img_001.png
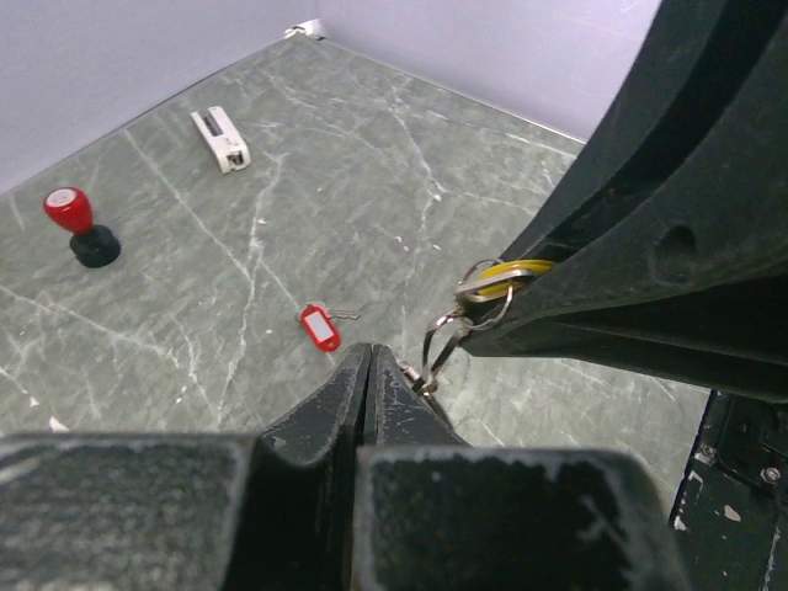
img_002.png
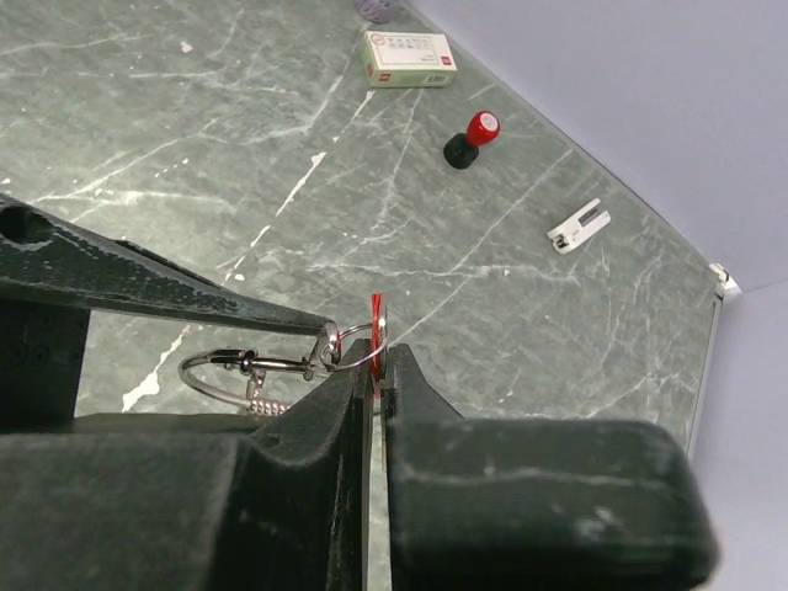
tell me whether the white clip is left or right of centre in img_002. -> right
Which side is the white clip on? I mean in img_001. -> left
